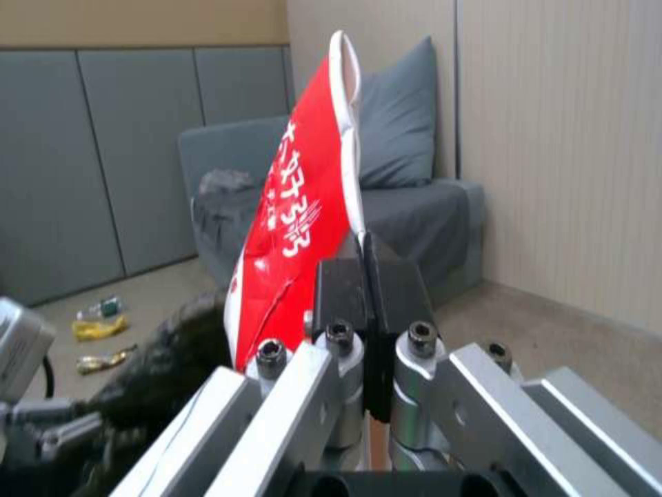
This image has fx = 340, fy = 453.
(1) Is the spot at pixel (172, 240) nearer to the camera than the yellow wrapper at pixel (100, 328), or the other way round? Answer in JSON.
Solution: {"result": "yellow wrapper at pixel (100, 328)"}
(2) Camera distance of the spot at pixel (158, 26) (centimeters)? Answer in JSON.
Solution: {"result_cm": 179.9}
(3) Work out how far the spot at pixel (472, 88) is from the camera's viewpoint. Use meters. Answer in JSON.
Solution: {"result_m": 1.148}
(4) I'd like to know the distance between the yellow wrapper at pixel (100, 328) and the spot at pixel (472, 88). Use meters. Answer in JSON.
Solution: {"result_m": 1.564}
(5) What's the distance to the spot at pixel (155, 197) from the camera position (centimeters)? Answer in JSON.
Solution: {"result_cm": 193.9}
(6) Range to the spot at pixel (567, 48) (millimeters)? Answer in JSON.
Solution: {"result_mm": 900}
